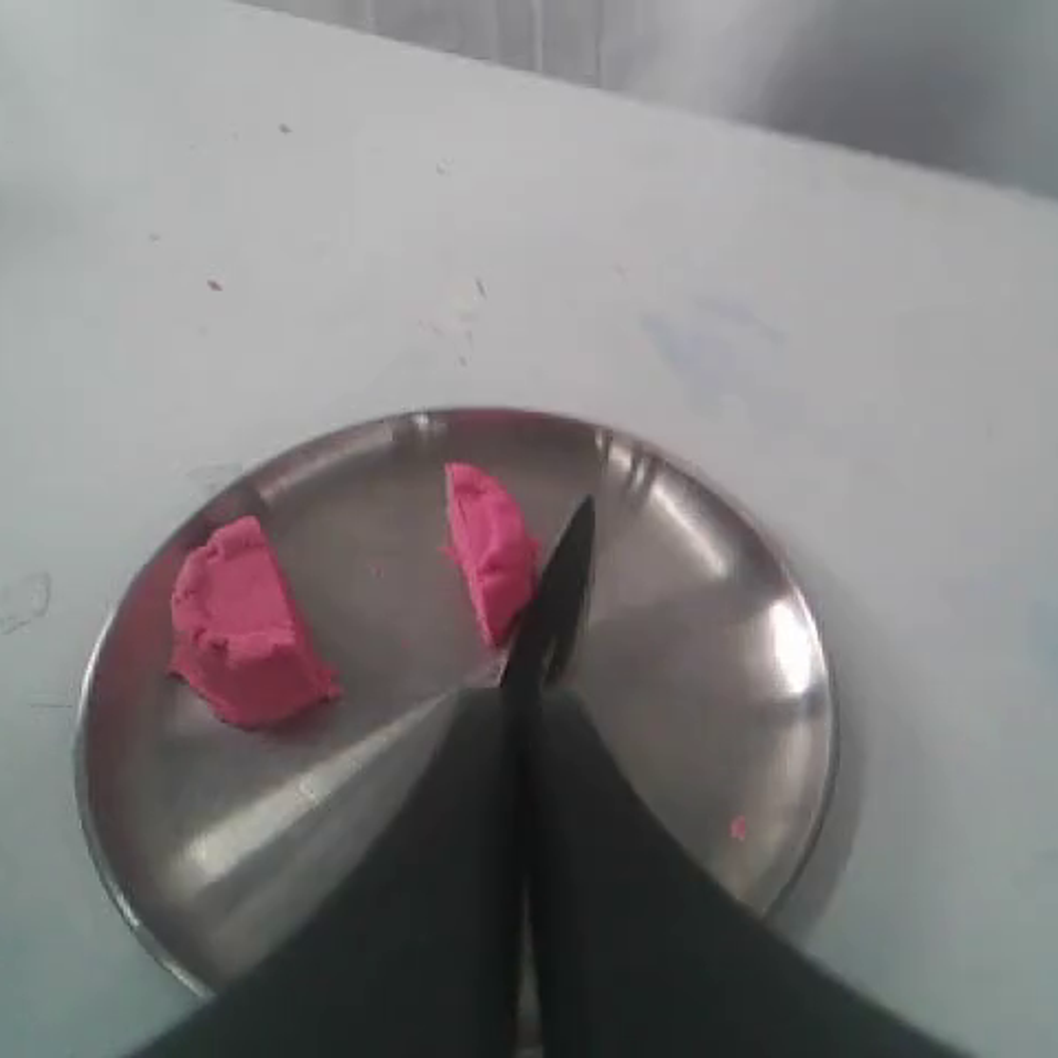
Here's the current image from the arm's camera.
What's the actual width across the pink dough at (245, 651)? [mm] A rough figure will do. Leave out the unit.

47

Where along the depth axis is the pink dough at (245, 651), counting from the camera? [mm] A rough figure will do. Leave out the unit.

380

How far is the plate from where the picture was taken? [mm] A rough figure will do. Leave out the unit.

354

